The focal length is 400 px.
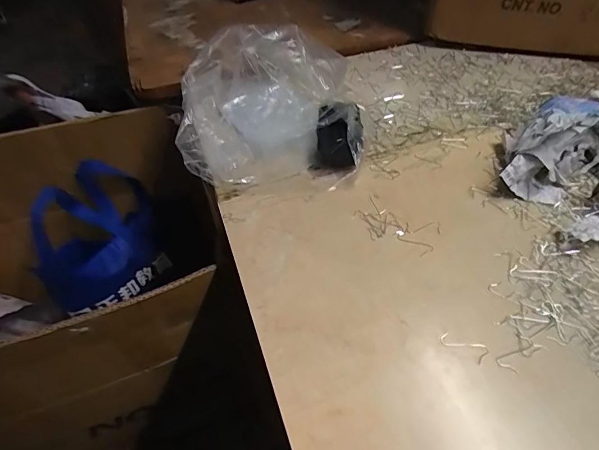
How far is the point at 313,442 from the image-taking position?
0.275 m

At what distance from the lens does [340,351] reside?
1.040ft

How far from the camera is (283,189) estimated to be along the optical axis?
45.1 centimetres

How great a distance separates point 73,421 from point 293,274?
402mm

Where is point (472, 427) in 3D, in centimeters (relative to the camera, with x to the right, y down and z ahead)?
(11.9, 14.0, 27.4)

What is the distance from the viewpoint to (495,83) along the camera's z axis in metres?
0.580

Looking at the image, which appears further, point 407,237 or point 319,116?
point 319,116

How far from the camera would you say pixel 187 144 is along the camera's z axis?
1.467 feet

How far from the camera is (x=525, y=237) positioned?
15.22 inches

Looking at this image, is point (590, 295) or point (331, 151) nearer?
point (590, 295)

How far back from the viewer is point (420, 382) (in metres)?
0.297

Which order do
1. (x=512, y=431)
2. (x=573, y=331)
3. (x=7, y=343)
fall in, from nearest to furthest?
(x=512, y=431) < (x=573, y=331) < (x=7, y=343)

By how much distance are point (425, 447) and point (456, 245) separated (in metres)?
0.188

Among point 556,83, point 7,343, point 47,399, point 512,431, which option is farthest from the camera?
point 556,83

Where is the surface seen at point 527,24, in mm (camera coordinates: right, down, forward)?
(337, -296, 586)

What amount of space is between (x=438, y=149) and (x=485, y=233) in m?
0.136

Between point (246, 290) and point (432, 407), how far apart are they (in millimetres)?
174

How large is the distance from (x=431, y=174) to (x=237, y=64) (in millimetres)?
300

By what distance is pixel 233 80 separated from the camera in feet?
1.809

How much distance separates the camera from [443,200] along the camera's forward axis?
0.424 metres

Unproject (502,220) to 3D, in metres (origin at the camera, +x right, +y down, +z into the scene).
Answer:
(0.207, -0.005, 0.404)

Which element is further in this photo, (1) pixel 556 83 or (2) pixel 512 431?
(1) pixel 556 83

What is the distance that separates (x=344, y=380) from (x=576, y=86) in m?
0.551
